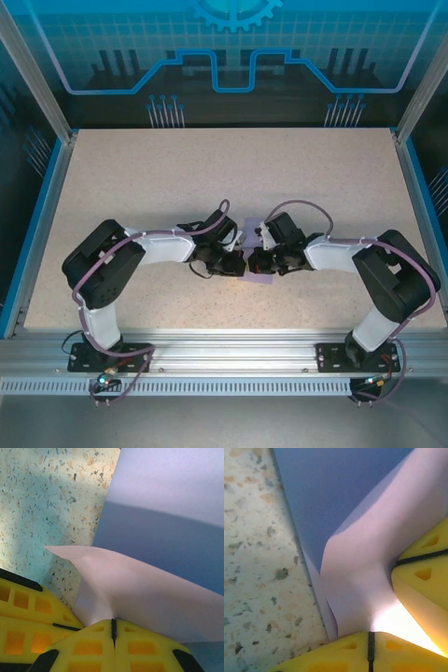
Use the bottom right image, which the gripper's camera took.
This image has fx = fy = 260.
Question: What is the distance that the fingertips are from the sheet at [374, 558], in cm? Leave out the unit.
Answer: 3.3

